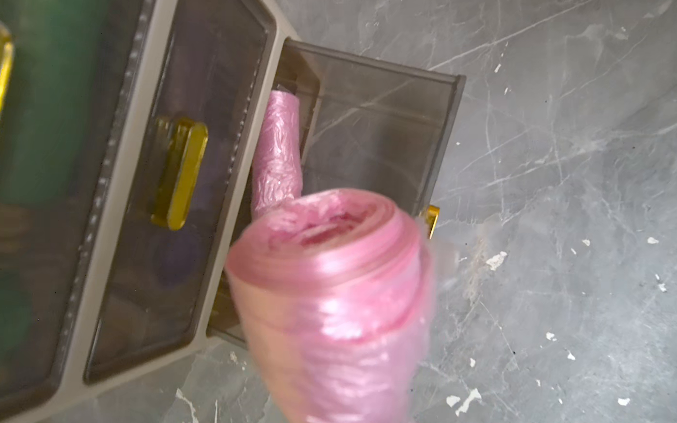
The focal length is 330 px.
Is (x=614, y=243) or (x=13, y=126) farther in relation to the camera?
(x=614, y=243)

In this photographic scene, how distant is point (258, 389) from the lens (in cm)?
27.7

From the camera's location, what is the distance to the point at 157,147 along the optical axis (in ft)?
0.47

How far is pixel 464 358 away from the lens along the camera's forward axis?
229 mm

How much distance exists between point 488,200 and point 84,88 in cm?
22.9

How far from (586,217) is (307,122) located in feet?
0.71

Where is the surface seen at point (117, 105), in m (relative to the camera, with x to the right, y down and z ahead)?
(-0.079, -0.035, 0.121)

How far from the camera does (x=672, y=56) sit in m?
0.21

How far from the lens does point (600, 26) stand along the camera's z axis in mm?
220

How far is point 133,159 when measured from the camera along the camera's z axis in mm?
130

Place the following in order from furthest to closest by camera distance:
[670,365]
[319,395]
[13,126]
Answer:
1. [670,365]
2. [13,126]
3. [319,395]

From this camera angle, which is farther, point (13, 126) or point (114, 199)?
point (114, 199)

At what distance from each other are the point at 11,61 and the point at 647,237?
31.1 cm

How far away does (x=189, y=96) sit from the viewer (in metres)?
0.15

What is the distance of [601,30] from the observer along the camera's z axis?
219mm

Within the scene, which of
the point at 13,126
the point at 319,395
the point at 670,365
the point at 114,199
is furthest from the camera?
the point at 670,365

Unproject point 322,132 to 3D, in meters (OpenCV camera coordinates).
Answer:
(-0.013, -0.061, 0.275)

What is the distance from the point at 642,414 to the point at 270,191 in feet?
0.91

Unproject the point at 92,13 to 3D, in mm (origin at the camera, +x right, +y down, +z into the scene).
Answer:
(-79, -59, 111)

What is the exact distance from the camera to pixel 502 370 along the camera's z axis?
0.726ft

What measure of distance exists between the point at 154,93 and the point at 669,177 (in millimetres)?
293

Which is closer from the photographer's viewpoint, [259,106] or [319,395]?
[319,395]

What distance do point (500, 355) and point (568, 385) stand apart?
0.04 metres
